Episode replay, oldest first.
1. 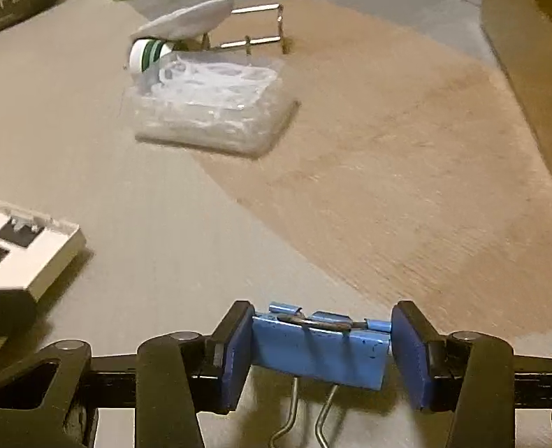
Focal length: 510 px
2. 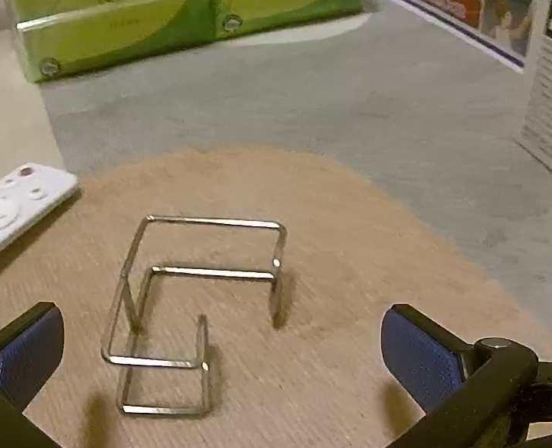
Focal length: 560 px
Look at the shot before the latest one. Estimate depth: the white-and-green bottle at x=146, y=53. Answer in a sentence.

The white-and-green bottle at x=146, y=53 sits about 32cm away.

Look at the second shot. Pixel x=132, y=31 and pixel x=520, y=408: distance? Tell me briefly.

About 33cm.

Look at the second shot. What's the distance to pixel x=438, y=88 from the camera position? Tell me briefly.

Close to 34cm.

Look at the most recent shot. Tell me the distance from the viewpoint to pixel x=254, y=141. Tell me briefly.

Somewhere near 29cm.

